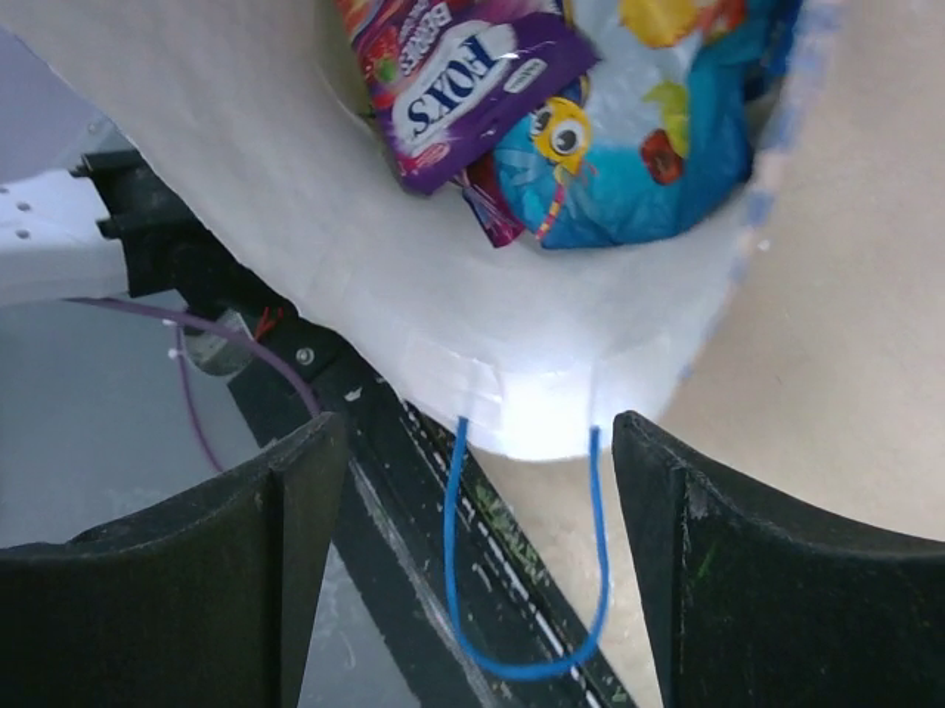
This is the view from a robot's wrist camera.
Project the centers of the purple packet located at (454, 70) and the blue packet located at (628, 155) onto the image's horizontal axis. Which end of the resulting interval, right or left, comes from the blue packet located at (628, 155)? right
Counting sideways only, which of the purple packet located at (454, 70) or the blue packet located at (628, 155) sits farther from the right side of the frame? the purple packet
